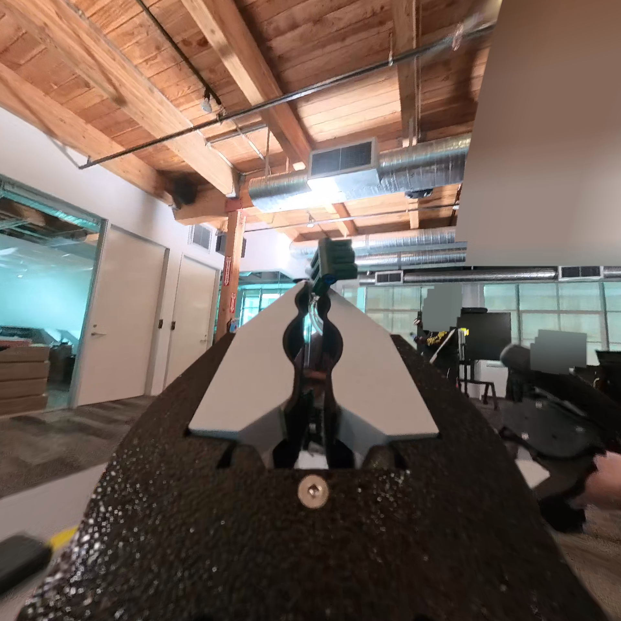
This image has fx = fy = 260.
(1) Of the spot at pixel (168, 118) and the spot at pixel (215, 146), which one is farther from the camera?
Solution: The spot at pixel (215, 146)
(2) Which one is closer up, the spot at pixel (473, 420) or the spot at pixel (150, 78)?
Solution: The spot at pixel (473, 420)
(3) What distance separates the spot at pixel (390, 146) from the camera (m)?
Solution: 3.2 meters
